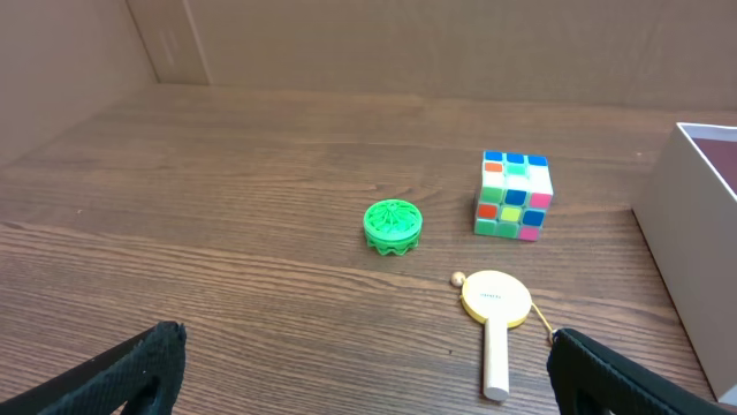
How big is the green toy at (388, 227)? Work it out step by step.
True size: about 4.8 cm
Endpoints: (364, 227), (420, 227)
Apparent size = 420 - 364 = 56 px
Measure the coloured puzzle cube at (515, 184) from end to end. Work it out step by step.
True size: about 7.6 cm
Endpoints: (509, 238), (519, 154)
Apparent size = sqrt((519 - 509)^2 + (238 - 154)^2) = 85 px
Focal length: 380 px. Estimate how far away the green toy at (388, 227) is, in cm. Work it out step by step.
Depth = focal length * true size / apparent size = 380 * 4.8 / 56 = 32.6 cm
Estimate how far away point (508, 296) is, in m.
0.278
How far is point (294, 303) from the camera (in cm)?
29.3
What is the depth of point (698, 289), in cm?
25.2
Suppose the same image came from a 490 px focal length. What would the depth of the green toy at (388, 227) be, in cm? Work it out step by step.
Depth = focal length * true size / apparent size = 490 * 4.8 / 56 = 42.0 cm
